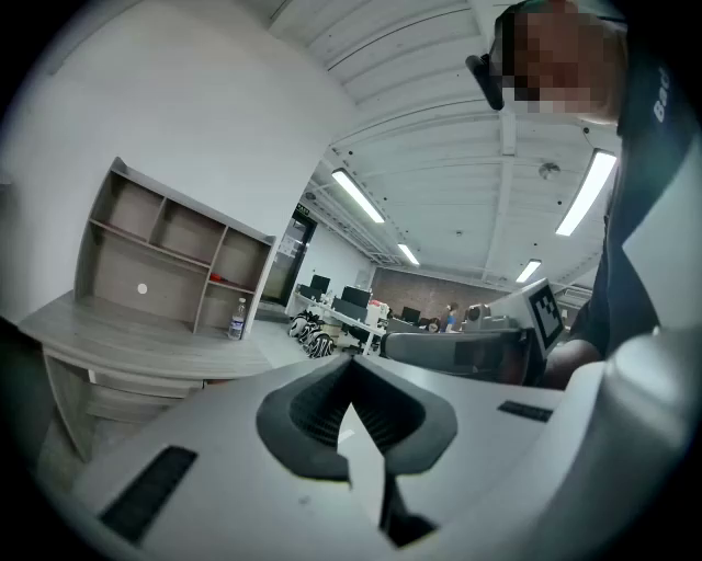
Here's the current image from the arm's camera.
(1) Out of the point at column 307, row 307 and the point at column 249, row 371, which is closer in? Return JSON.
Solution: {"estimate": "point at column 249, row 371"}
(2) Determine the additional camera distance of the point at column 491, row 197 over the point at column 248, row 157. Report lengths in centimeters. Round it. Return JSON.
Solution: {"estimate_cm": 98}
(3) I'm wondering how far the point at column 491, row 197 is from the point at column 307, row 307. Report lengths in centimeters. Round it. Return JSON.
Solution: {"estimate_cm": 443}
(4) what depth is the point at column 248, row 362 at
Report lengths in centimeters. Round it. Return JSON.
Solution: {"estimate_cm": 63}
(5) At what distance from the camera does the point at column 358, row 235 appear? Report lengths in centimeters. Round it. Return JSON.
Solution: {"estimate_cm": 440}
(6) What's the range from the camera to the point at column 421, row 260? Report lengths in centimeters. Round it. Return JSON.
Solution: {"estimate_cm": 474}
